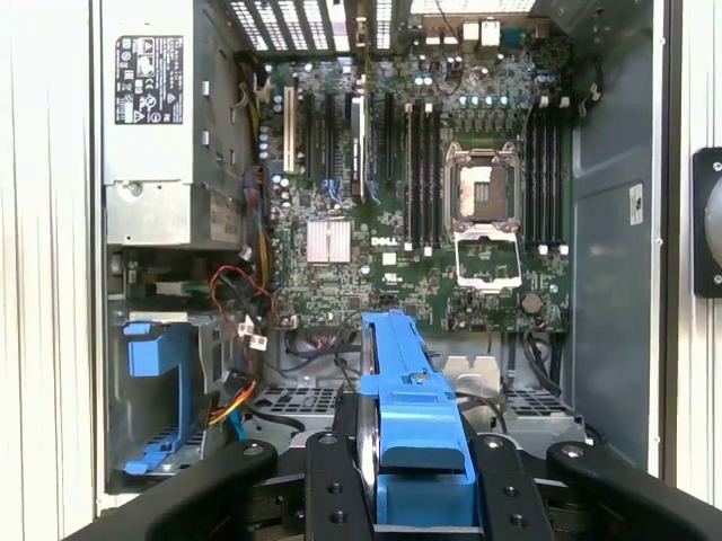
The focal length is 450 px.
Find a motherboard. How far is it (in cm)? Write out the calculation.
Pixel: (420, 196)
Edges: (269, 182), (570, 182)
Size in pixels = 570 - 269 = 301 px
Actual size: about 31.4 cm
Distance from the camera = focal length * actual size / size in pixels = 450 * 31.4 / 301 = 46.9 cm
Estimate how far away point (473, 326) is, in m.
0.470
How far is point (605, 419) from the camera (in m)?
0.393
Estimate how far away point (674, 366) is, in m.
0.315
